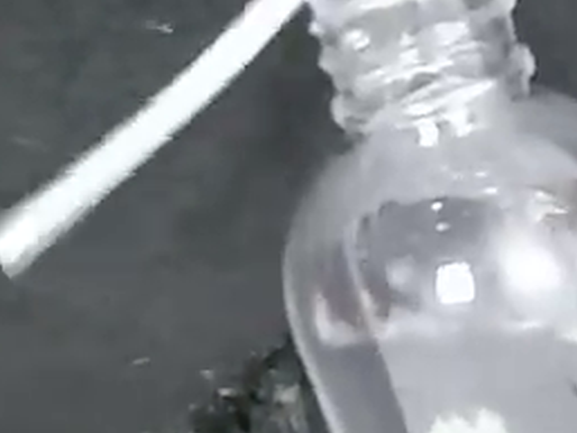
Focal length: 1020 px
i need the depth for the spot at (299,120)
121 millimeters
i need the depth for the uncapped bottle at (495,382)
107 millimeters
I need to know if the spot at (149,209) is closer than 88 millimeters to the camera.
no
